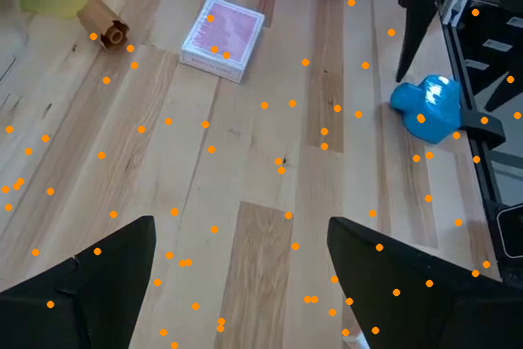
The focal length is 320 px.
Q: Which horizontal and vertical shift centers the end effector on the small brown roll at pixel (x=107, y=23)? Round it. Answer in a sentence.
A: The lateral and vertical move bringing the gripper in line with the small brown roll at pixel (x=107, y=23) is 11 cm left and 9 cm up.
